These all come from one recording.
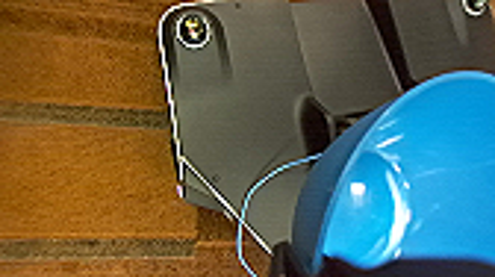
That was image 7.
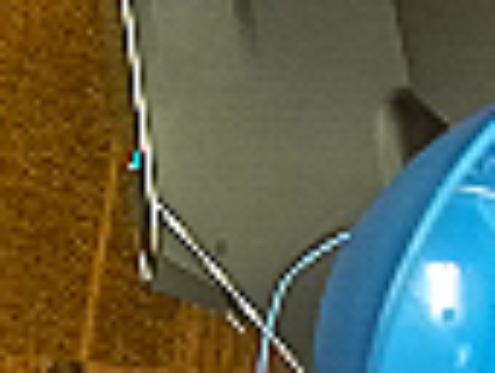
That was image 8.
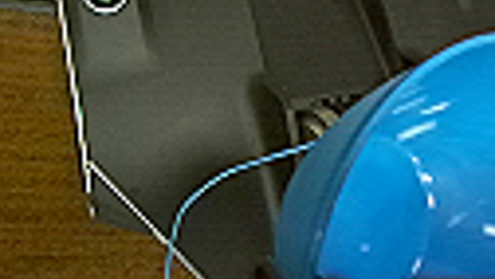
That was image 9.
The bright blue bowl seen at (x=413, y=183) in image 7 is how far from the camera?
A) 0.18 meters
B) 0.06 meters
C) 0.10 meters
A) 0.18 meters
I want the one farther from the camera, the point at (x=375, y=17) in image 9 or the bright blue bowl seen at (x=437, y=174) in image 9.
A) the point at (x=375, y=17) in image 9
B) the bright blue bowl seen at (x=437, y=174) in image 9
A) the point at (x=375, y=17) in image 9
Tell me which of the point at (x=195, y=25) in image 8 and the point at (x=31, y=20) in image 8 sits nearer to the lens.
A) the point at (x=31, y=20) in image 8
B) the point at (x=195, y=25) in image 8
B) the point at (x=195, y=25) in image 8
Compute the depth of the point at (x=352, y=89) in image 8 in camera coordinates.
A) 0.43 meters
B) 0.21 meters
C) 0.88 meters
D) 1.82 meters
A) 0.43 meters
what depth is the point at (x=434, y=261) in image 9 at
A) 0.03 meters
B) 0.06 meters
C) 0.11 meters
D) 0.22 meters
D) 0.22 meters
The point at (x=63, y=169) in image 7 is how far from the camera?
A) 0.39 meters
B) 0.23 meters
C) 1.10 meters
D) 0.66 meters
D) 0.66 meters
